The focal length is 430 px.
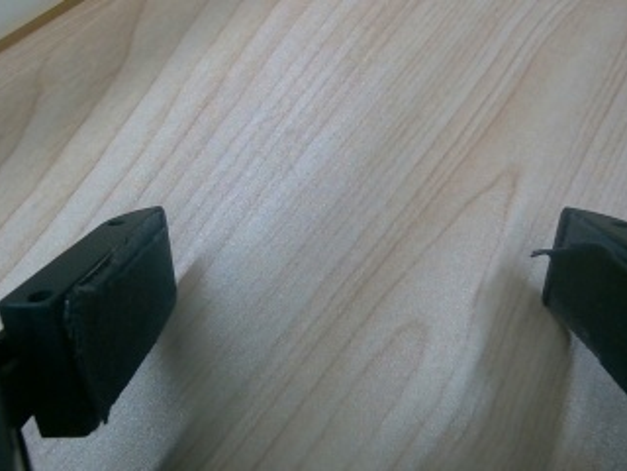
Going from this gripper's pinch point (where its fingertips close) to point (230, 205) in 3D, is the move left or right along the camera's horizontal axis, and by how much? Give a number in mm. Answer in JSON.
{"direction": "left", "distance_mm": 35}

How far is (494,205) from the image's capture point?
10.7cm

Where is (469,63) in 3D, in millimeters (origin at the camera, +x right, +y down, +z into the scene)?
(47, -52, 126)

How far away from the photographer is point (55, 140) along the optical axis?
0.386 feet

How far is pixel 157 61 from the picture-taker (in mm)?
129

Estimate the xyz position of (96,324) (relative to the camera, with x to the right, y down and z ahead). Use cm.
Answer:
(-3.2, 1.3, 6.4)

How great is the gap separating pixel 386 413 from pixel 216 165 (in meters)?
0.07

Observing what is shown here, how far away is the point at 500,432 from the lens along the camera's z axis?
8.5cm

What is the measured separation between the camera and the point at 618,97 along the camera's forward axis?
0.12 m

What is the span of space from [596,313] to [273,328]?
2.50 inches

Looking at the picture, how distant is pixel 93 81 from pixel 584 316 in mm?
139

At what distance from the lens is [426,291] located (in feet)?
0.32

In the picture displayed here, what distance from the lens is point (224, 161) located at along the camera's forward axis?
0.373ft

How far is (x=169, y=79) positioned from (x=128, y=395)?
0.287 feet

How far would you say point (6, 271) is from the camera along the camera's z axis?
10.2 centimetres

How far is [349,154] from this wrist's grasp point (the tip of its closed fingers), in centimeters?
2.9

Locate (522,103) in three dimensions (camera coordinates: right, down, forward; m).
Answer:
(0.060, -0.038, 0.120)

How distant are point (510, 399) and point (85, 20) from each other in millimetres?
162

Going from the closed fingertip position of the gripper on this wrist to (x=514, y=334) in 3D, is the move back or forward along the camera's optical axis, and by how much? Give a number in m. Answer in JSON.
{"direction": "back", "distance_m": 0.019}

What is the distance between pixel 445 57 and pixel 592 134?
0.05 meters

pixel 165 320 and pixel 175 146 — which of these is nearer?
pixel 165 320

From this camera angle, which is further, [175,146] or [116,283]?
[175,146]

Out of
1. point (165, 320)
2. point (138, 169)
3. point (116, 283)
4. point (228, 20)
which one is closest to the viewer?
point (116, 283)

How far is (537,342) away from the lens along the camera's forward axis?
0.09 metres

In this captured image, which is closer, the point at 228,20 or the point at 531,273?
the point at 531,273

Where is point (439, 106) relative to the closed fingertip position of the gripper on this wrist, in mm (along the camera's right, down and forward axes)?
(22, -43, 8)

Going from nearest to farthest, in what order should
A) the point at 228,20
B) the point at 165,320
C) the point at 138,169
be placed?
the point at 165,320 → the point at 138,169 → the point at 228,20
